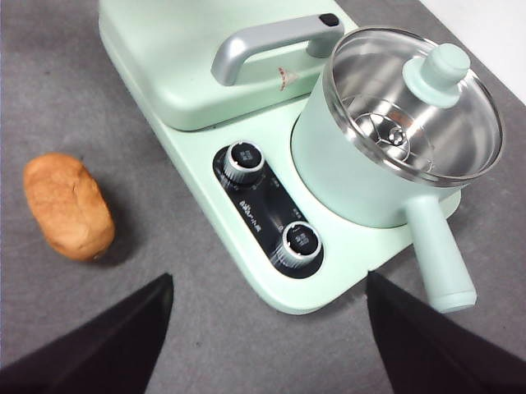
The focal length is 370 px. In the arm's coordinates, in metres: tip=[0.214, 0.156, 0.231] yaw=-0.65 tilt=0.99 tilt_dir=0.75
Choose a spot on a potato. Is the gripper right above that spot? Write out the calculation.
Potato: pixel (68, 207)
Spot straight below the gripper: (200, 380)
Error right in the picture ≈ -0.117 m
Error up in the picture ≈ 0.106 m
Picture right, in the arm's axes = (cos(yaw), sin(yaw)) = (cos(-0.65), sin(-0.65)) = (0.796, -0.605)
Picture up, in the arm's axes = (-sin(yaw), cos(yaw)) = (0.605, 0.796)
Move = error right × picture right + error up × picture up = -0.117 × (0.796, -0.605) + 0.106 × (0.605, 0.796) = (-0.029, 0.155) m
Goal = tip + move = (0.214, 0.156) + (-0.029, 0.155) = (0.185, 0.311) m
Distance to move = √((-0.029)² + 0.155²) = 0.158 m
Lined up (within 0.02 m)? 0.158 ≥ 0.02, so no
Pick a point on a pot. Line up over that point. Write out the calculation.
Pot: pixel (399, 126)
Spot straight below the gripper: (200, 380)
Error right in the picture ≈ 0.155 m
Error up in the picture ≈ 0.212 m
Picture right, in the arm's axes = (cos(yaw), sin(yaw)) = (cos(-0.65), sin(-0.65)) = (0.796, -0.605)
Picture up, in the arm's axes = (-sin(yaw), cos(yaw)) = (0.605, 0.796)
Move = error right × picture right + error up × picture up = 0.155 × (0.796, -0.605) + 0.212 × (0.605, 0.796) = (0.252, 0.075) m
Goal = tip + move = (0.214, 0.156) + (0.252, 0.075) = (0.466, 0.231) m
Distance to move = √(0.252² + 0.075²) = 0.263 m
Already lined up (within 0.02 m)? 0.263 ≥ 0.02, so no
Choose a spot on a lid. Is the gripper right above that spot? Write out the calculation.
Lid: pixel (440, 127)
Spot straight below the gripper: (200, 380)
Error right in the picture ≈ 0.183 m
Error up in the picture ≈ 0.199 m
Picture right, in the arm's axes = (cos(yaw), sin(yaw)) = (cos(-0.65), sin(-0.65)) = (0.796, -0.605)
Picture up, in the arm's axes = (-sin(yaw), cos(yaw)) = (0.605, 0.796)
Move = error right × picture right + error up × picture up = 0.183 × (0.796, -0.605) + 0.199 × (0.605, 0.796) = (0.266, 0.048) m
Goal = tip + move = (0.214, 0.156) + (0.266, 0.048) = (0.480, 0.204) m
Distance to move = √(0.266² + 0.048²) = 0.270 m
Lined up (within 0.02 m)? 0.270 ≥ 0.02, so no
